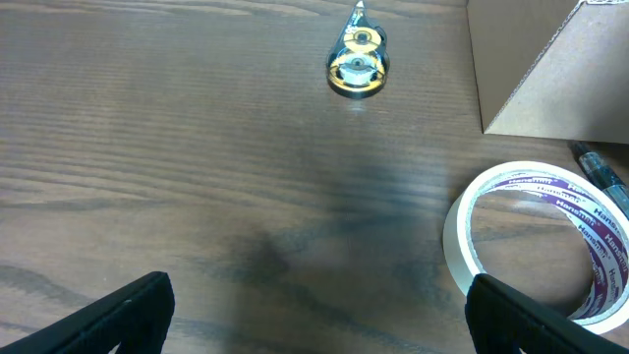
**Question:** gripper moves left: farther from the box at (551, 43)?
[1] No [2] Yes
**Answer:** [2] Yes

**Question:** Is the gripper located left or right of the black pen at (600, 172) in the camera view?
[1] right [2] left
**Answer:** [2] left

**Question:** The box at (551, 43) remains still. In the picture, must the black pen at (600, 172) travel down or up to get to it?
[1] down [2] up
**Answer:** [2] up

